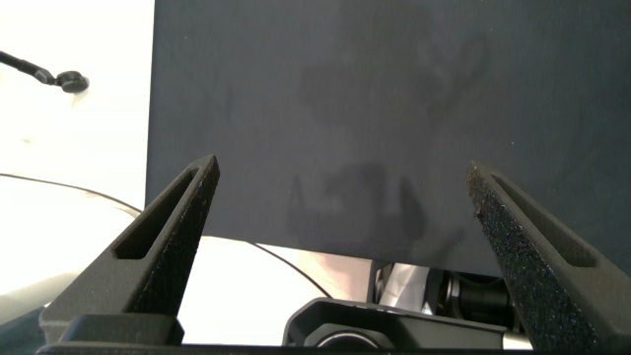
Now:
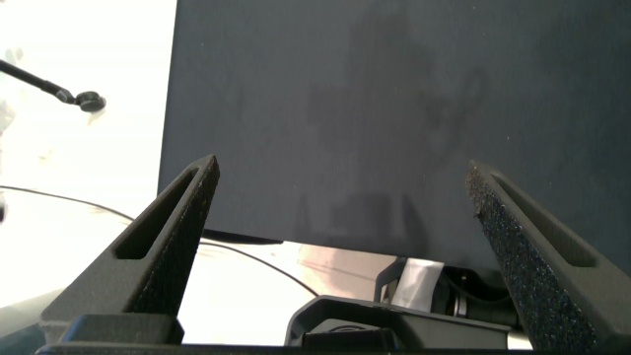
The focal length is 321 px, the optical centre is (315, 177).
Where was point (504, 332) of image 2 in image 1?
[500, 333]
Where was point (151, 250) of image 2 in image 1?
on the gripper
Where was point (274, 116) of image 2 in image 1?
[266, 118]
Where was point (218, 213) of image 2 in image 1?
[210, 219]
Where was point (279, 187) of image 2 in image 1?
[273, 193]
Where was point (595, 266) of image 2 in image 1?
on the gripper
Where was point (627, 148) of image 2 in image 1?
out of view
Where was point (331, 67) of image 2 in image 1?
[327, 64]
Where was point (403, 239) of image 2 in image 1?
[402, 246]
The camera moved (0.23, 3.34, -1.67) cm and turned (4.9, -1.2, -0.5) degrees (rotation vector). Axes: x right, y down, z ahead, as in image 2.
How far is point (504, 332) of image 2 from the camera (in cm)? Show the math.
Match in image 1: (500, 333)
Lens distortion: small
Without the rotation = (500, 333) rotated by (-4.9, 1.2, 0.5) degrees = (517, 373)
Shift in y = 373 − 332 = 41 px
Pixels from centre = 373 − 177 = 196 px
Depth = (focal length × move down − pixels from centre × move ahead) / shift = (321 × 3.34 − 196 × (-1.67)) / 41 = (1072.14 − (-327.32)) / 41 = 1399.46 / 41 = 34.1 cm
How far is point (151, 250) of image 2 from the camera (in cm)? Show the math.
Match in image 1: it moves with the camera, so can't triangulate
Depth by eye ≈ 7.8 cm
